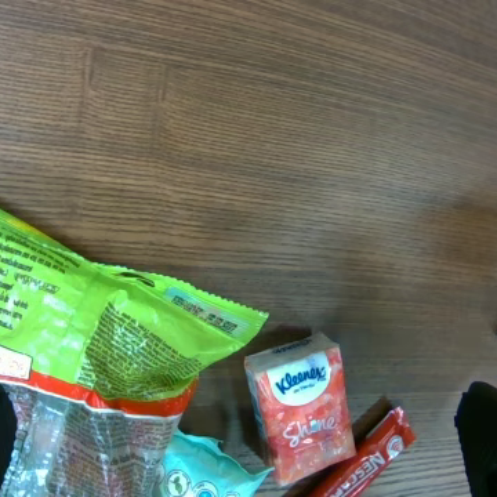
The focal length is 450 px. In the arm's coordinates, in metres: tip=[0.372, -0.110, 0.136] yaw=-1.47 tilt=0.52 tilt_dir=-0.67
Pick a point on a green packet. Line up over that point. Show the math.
Green packet: at (101, 333)
Spot straight below the gripper: (145, 304)
Error right in the image ≈ -0.019 m
Error up in the image ≈ -0.010 m
Image right, in the arm's axes = (cos(yaw), sin(yaw)) = (cos(-1.47), sin(-1.47)) = (0.101, -0.995)
Image up, in the arm's axes = (-sin(yaw), cos(yaw)) = (0.995, 0.101)
Move = error right · image right + error up · image up = -0.019 · (0.101, -0.995) + (-0.010) · (0.995, 0.101) = (-0.012, 0.018) m
Goal = tip + move = (0.372, -0.110) + (-0.012, 0.018) = (0.360, -0.092) m
Distance to move = √((-0.012)² + 0.018²) = 0.022 m
Lined up already (within 0.02 m)? 0.022 ≥ 0.02, so no
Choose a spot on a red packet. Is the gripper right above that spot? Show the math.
Red packet: at (294, 372)
Spot straight below the gripper: (145, 304)
Error right in the image ≈ 0.083 m
Error up in the image ≈ -0.046 m
Image right, in the arm's axes = (cos(yaw), sin(yaw)) = (cos(-1.47), sin(-1.47)) = (0.101, -0.995)
Image up, in the arm's axes = (-sin(yaw), cos(yaw)) = (0.995, 0.101)
Move = error right · image right + error up · image up = 0.083 · (0.101, -0.995) + (-0.046) · (0.995, 0.101) = (-0.037, -0.087) m
Goal = tip + move = (0.372, -0.110) + (-0.037, -0.087) = (0.335, -0.197) m
Distance to move = √((-0.037)² + (-0.087)²) = 0.095 m
Lined up (within 0.02 m)? 0.095 ≥ 0.02, so no
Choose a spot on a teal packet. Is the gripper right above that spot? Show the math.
Teal packet: at (202, 474)
Spot straight below the gripper: (145, 304)
Error right in the image ≈ 0.032 m
Error up in the image ≈ -0.095 m
Image right, in the arm's axes = (cos(yaw), sin(yaw)) = (cos(-1.47), sin(-1.47)) = (0.101, -0.995)
Image up, in the arm's axes = (-sin(yaw), cos(yaw)) = (0.995, 0.101)
Move = error right · image right + error up · image up = 0.032 · (0.101, -0.995) + (-0.095) · (0.995, 0.101) = (-0.091, -0.041) m
Goal = tip + move = (0.372, -0.110) + (-0.091, -0.041) = (0.281, -0.151) m
Distance to move = √((-0.091)² + (-0.041)²) = 0.100 m
Lined up (within 0.02 m)? 0.100 ≥ 0.02, so no
